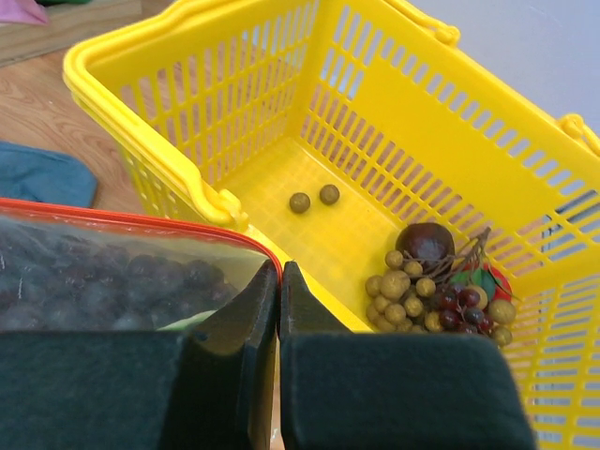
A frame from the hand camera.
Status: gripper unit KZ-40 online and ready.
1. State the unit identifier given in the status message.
KZ-40
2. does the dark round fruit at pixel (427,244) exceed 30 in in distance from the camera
nope
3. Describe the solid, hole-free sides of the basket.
The basket's sides aren't solid; they have rows of slots cut through them.
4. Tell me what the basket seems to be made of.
The basket appears to be made of molded plastic.
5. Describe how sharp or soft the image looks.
The image looks slightly soft and hazy, though the main objects are still easy to make out.
